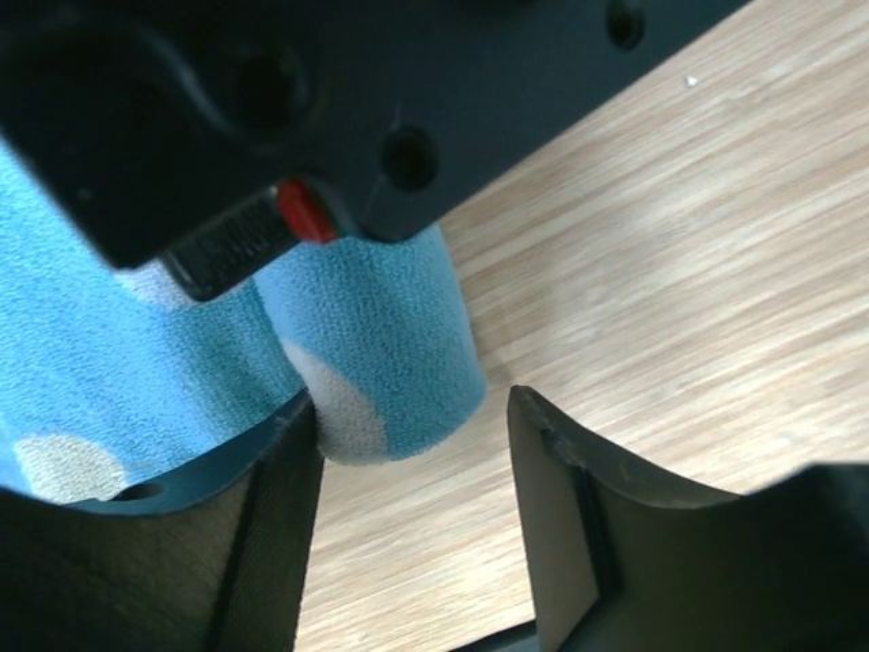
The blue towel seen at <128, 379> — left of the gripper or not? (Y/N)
Y

